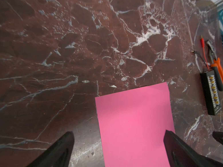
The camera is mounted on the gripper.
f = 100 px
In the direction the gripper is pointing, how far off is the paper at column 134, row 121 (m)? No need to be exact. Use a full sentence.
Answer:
Ignoring sideways offset, the paper at column 134, row 121 is ahead of the fingertips along the gripper's pointing direction by 0.08 m.
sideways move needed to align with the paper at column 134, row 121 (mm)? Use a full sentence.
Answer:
For the fingers to line up with the paper at column 134, row 121, the hand should shift 32 mm to the right.
